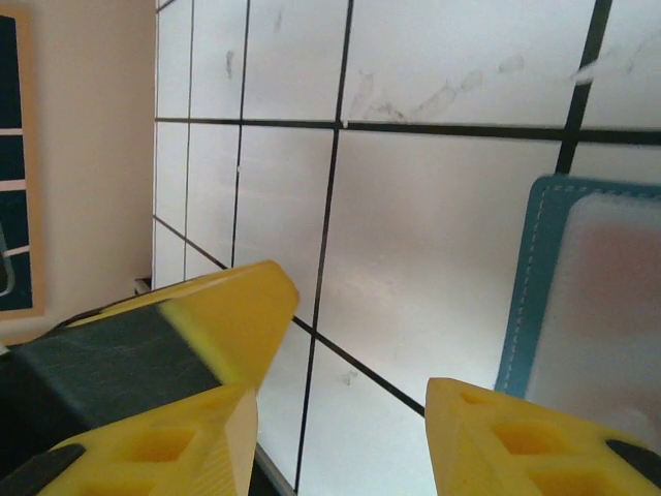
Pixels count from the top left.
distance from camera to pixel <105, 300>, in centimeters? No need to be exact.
Maybe 51 centimeters.

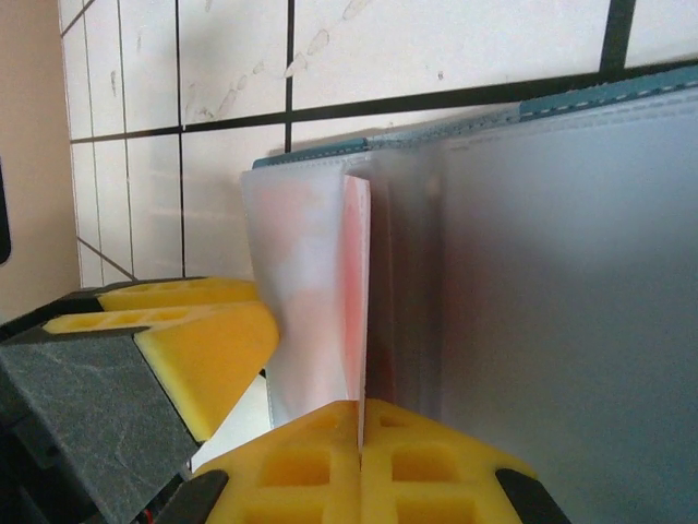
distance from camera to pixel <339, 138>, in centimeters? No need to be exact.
Maybe 13 centimeters.

